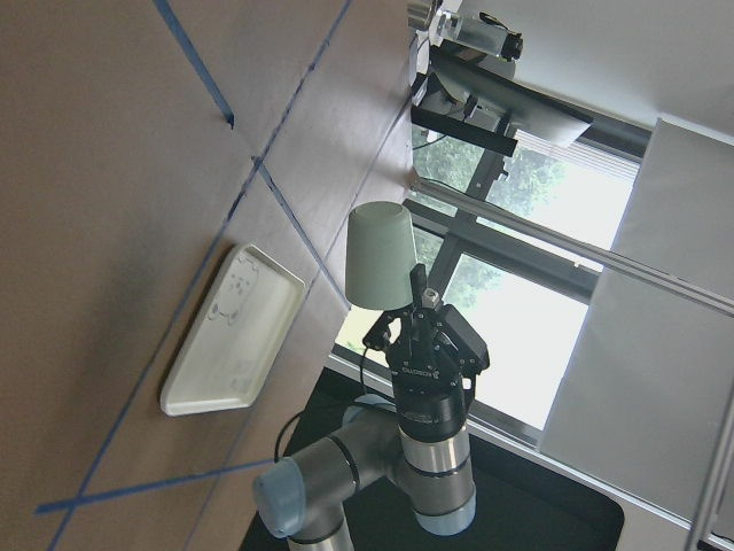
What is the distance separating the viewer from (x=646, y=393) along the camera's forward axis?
195.6 centimetres

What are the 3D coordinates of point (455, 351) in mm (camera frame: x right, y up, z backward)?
(90, -75, -545)

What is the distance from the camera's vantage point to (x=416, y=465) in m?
0.57

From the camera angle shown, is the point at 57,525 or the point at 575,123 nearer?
the point at 57,525

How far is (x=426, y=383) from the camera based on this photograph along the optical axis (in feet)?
1.78

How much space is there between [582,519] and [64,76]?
6.092 feet

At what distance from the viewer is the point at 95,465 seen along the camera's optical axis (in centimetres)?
54.9

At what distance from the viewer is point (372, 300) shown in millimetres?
541

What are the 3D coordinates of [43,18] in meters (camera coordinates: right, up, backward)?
(-0.187, 0.150, -0.305)

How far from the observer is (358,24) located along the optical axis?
0.72 m

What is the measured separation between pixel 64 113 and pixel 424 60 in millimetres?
859

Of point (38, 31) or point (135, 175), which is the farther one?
point (135, 175)

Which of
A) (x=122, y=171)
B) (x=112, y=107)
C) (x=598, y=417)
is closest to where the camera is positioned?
(x=112, y=107)

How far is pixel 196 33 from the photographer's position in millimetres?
430

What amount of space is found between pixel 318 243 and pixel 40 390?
0.55 m

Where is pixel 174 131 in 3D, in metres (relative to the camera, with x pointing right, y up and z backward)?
(-0.164, 0.125, -0.453)

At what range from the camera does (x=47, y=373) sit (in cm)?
42.9

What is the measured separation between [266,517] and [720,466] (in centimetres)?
112.3

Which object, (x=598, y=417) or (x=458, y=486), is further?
(x=598, y=417)

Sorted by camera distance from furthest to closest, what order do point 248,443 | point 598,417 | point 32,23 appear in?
point 598,417 → point 248,443 → point 32,23

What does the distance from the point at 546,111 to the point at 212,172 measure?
0.75 m

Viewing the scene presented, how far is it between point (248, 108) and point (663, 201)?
2.08 metres

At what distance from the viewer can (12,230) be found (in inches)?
13.49
